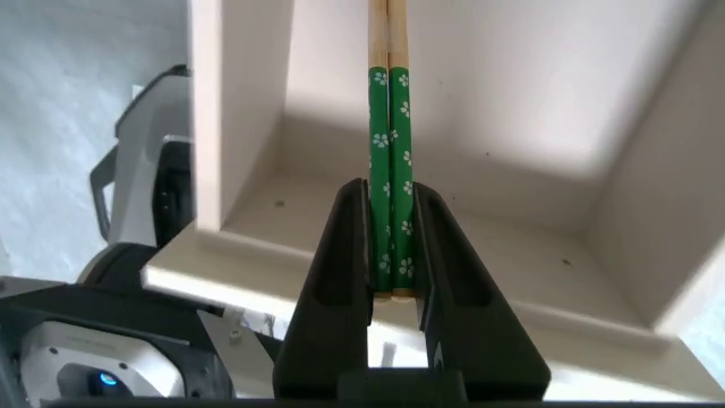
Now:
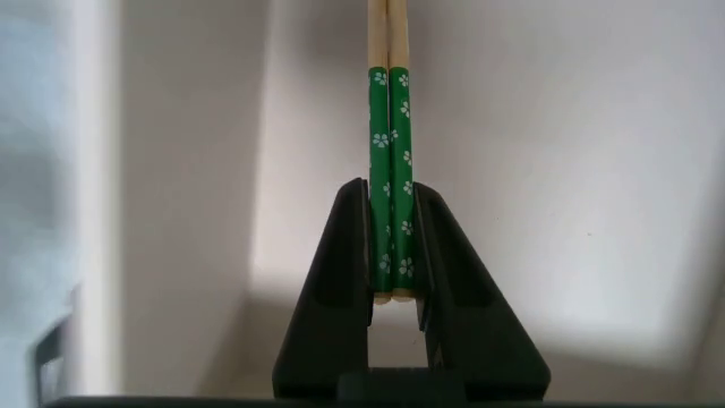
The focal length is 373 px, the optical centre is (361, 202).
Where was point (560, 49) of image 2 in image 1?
out of view
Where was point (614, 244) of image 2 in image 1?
[570, 78]
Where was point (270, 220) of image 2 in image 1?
[303, 45]
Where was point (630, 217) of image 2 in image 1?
[586, 56]
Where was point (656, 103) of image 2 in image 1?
out of view
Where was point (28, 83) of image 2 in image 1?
out of view
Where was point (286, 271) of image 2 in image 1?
[314, 89]
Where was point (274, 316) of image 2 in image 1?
[304, 126]
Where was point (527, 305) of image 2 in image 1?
[497, 125]
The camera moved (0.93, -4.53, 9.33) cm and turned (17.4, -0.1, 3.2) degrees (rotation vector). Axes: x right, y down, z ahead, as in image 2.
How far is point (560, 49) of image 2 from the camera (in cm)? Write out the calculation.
In image 1: out of view, so can't triangulate
Estimated depth ≈ 23.0 cm
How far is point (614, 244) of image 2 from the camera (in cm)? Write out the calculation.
In image 1: (570, 78)
Lens distortion: small
Corrected for the turn = (570, 78) rotated by (-17.4, 0.1, -3.2) degrees = (556, 185)
Shift in y = 185 - 244 = -59 px
Pixels from centre = 185 - 202 = -17 px
Depth = (focal length × move down - pixels from centre × move ahead) / shift = (373 × (-4.53) - (-17) × 9.33) / (-59) = (-1689.69 - (-158.61)) / (-59) = -1531.08 / (-59) = 26.0 cm
